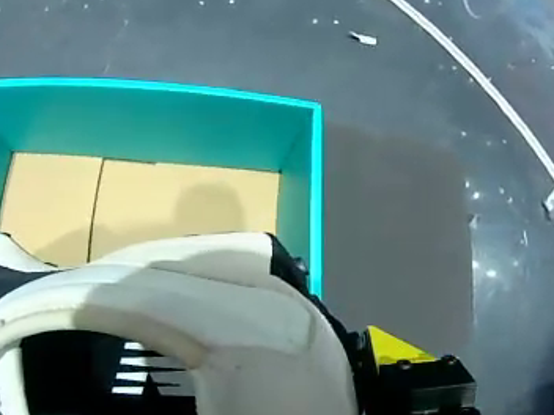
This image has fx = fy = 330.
[request] Report the depth value at the surface at (x=471, y=301). (in centimeters)
[reply] 39.7
[request] The surface at (x=252, y=109) or the surface at (x=384, y=79): which one is nearer the camera?
[reply] surface at (x=252, y=109)
[request] Looking at this photo, what's the depth of the surface at (x=85, y=82) (centimeters)?
[reply] 23.3
[request] Answer this for the image: the surface at (x=287, y=77) closer to the camera than the surface at (x=137, y=93)? Return a boolean.
[reply] false
